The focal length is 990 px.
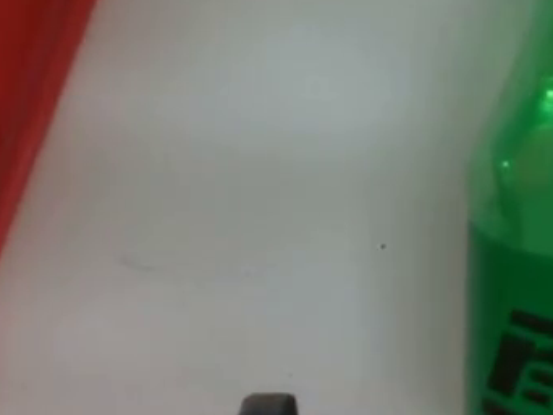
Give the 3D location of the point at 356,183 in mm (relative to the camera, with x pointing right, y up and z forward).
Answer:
(16, 5, 193)

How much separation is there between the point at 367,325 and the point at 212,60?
0.061 m

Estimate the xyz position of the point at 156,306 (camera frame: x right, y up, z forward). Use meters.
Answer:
(-0.025, -0.020, 0.205)

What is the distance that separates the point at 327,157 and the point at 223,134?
0.021 meters

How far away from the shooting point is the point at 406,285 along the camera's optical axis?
0.643 ft

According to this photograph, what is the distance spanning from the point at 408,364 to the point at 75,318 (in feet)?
0.228

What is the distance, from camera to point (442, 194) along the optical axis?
191mm

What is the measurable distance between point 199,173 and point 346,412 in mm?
57

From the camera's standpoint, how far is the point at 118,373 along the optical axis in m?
0.210

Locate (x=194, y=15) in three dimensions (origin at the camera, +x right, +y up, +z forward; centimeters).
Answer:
(-1.6, 3.7, 19.1)

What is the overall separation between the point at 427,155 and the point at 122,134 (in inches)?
2.39

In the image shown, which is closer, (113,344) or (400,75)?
(400,75)

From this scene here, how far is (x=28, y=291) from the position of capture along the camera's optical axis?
8.23 inches

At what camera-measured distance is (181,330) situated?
0.206 m

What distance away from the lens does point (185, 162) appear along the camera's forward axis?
19.8 cm

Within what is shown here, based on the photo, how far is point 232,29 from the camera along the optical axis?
0.191m

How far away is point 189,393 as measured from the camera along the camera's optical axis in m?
0.208

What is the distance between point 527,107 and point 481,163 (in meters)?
0.013

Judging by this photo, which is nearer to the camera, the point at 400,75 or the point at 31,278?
the point at 400,75

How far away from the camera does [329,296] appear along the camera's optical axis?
19.9cm
